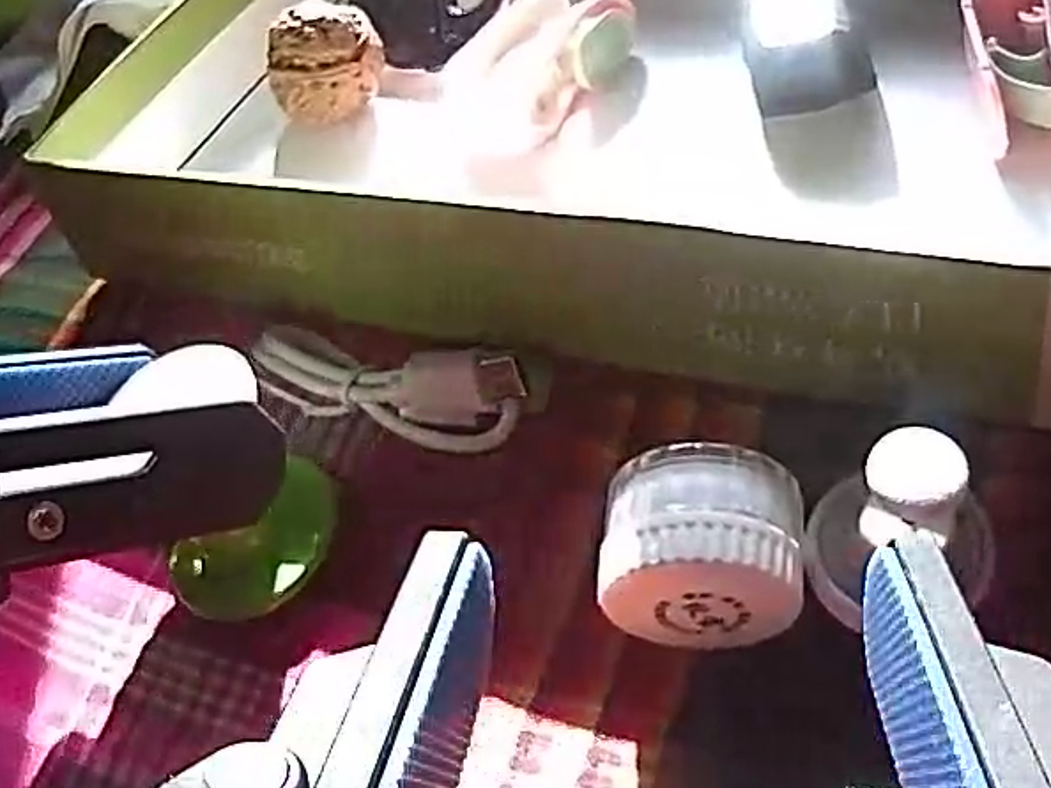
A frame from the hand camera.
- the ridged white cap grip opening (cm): 2.5
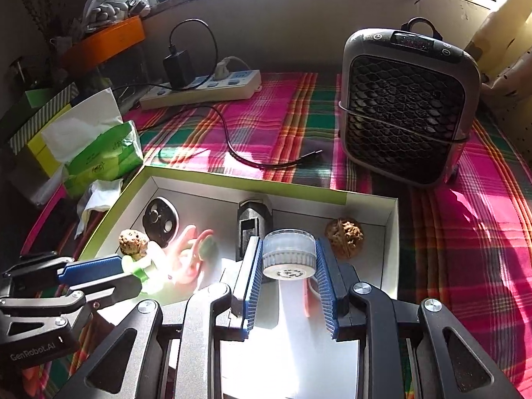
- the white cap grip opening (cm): 2.5
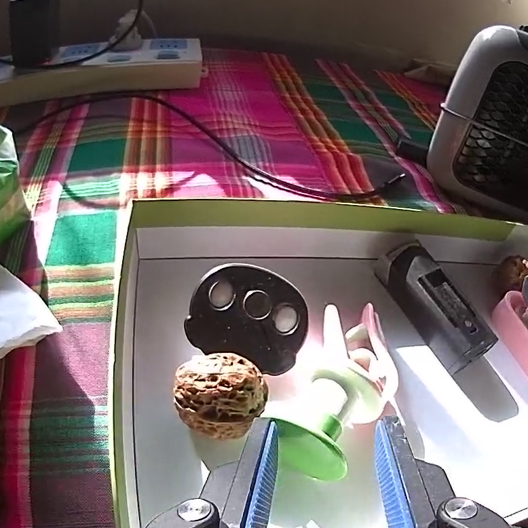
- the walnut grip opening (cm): 3.1
